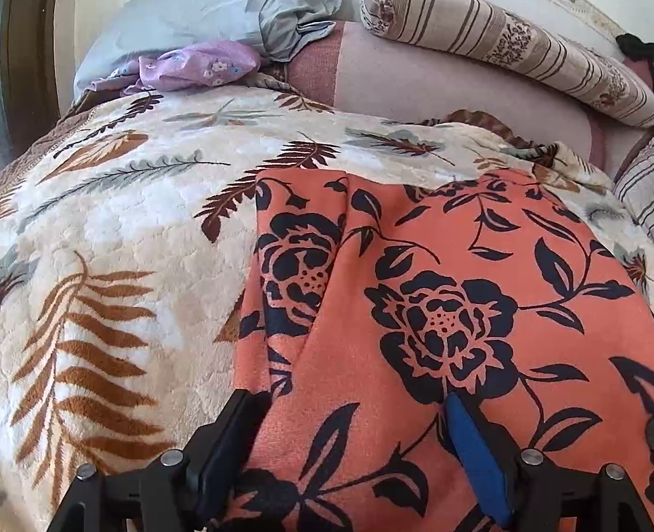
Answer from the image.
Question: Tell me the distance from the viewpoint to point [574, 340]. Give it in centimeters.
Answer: 10.8

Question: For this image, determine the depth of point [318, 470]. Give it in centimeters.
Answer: 7.2

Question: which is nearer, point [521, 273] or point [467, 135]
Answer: point [521, 273]

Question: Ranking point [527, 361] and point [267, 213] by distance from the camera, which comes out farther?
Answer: point [267, 213]

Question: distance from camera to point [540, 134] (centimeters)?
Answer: 52.1

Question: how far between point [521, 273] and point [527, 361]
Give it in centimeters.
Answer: 4.9

